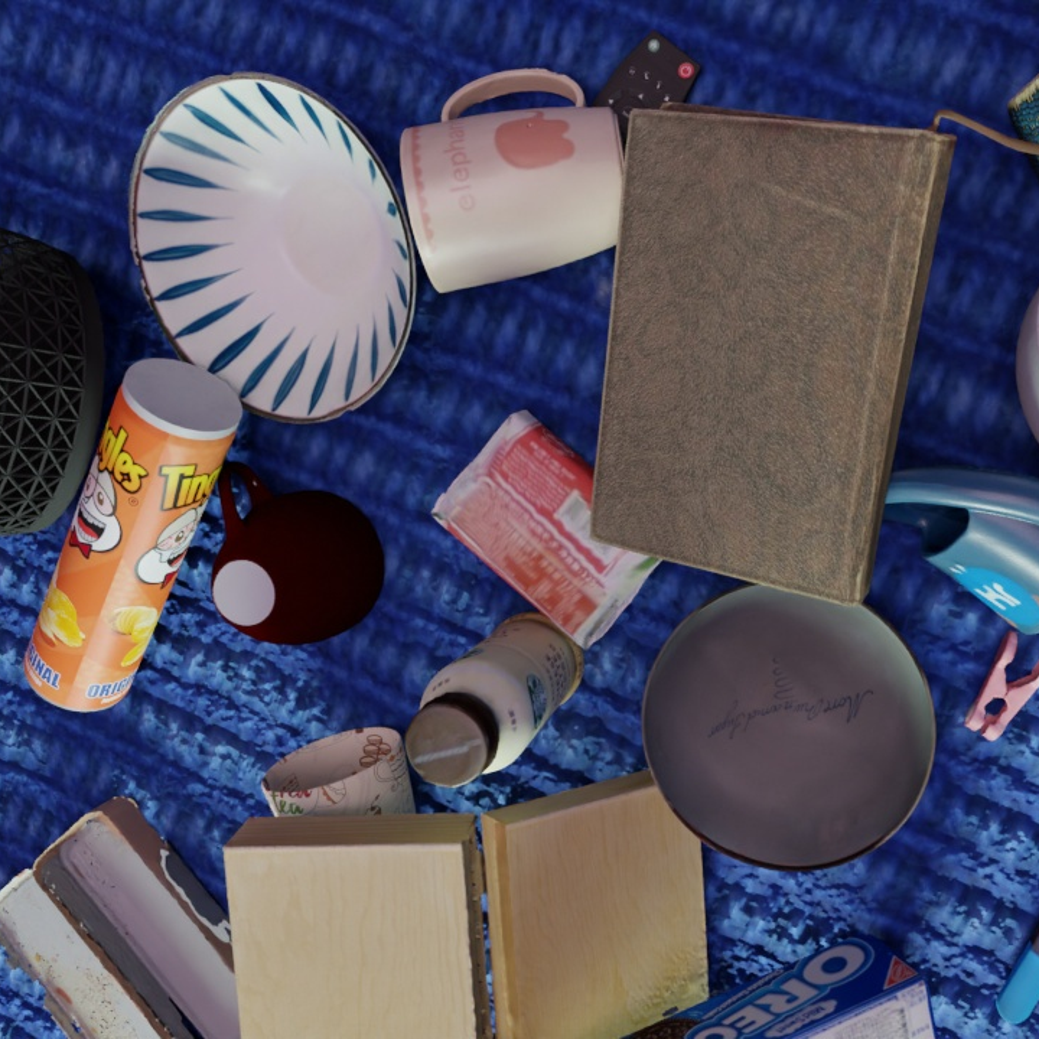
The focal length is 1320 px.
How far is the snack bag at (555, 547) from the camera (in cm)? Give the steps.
Edges: (473, 459), (634, 599)
Actual size across the view ≈ 11.5 cm
Size in the image = sqrt((634 - 473)^2 + (599 - 459)^2) = 213 px
Depth = focal length * actual size / size in the image = 1320 * 11.5 / 213 = 71.3 cm
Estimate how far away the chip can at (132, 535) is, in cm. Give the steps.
Edges: (196, 366), (56, 706)
Actual size across the view ≈ 20.4 cm
Size in the image = sqrt((196 - 56)^2 + (706 - 366)^2) = 368 px
Depth = focal length * actual size / size in the image = 1320 * 20.4 / 368 = 73.2 cm
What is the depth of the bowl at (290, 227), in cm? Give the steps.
Edges: (277, 76), (277, 420)
Actual size across the view ≈ 18.1 cm
Size in the image = 420 - 76 = 344 px
Depth = focal length * actual size / size in the image = 1320 * 18.1 / 344 = 69.5 cm
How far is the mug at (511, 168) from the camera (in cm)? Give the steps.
Edges: (511, 70), (511, 279)
Actual size across the view ≈ 10.4 cm
Size in the image = 279 - 70 = 209 px
Depth = focal length * actual size / size in the image = 1320 * 10.4 / 209 = 65.7 cm
